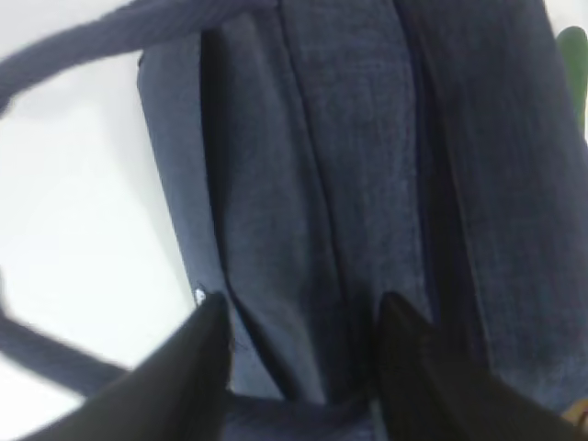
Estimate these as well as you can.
Question: Could you estimate how far the bag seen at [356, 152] is from the fingertips of the gripper, in cm? Roughly is fine.
Answer: 5 centimetres

